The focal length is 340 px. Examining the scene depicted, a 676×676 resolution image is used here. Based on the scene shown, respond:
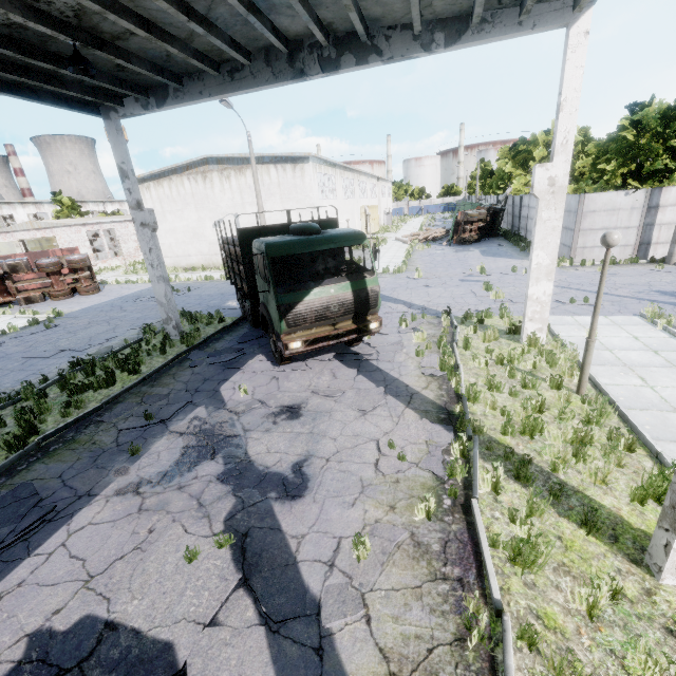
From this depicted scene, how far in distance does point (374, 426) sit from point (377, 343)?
4300 millimetres

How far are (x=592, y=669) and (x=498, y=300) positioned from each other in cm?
1275

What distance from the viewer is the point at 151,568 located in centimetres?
459

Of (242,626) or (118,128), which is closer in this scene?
(242,626)

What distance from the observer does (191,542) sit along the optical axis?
486cm

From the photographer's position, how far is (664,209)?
17.5m

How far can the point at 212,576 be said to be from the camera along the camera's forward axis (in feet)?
14.3

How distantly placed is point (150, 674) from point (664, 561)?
5.72 m

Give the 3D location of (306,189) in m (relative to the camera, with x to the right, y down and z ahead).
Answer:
(-2.41, -11.46, 26.11)

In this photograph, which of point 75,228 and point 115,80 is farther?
point 75,228

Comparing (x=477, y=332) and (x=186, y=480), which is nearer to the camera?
(x=186, y=480)

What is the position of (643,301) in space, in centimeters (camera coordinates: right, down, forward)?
(1144, -136, 1265)

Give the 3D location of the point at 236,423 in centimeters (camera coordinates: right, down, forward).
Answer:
(-231, 193, 767)

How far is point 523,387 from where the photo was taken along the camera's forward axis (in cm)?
787

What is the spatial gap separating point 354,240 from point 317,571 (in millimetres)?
7327

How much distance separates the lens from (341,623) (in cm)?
380

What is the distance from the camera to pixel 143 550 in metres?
4.86

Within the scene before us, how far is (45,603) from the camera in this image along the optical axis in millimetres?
4305

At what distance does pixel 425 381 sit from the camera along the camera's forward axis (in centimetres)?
861

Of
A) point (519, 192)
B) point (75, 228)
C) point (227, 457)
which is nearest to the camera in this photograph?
point (227, 457)

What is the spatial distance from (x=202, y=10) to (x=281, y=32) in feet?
6.81

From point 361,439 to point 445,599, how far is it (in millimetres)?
3068

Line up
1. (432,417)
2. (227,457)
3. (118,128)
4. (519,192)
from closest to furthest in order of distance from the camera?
1. (227,457)
2. (432,417)
3. (118,128)
4. (519,192)
